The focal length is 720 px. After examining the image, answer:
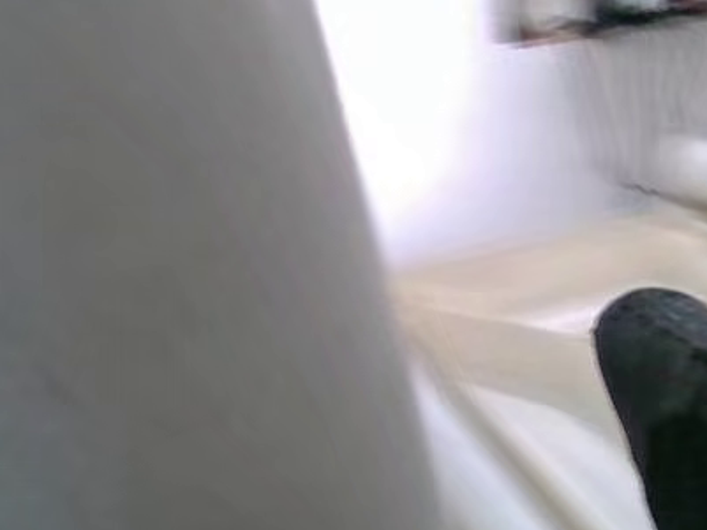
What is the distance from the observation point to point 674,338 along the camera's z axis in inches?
3.18

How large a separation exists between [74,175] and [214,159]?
0.010 m

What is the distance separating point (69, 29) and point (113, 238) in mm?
16

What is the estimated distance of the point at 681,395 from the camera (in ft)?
0.248

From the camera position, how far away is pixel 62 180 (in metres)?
0.052

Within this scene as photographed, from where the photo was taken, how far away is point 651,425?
80 mm

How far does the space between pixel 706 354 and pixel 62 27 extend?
68 millimetres

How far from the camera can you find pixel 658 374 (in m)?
0.080

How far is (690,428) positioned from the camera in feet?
0.240

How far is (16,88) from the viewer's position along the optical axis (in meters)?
0.051

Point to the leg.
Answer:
(73, 282)

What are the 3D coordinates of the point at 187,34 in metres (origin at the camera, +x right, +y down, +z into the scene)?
(-0.013, -0.018, 0.054)

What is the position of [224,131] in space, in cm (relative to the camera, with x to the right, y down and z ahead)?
(-1.0, -1.0, 5.5)

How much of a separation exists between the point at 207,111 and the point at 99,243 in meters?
0.013

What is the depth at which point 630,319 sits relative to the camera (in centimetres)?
9.0
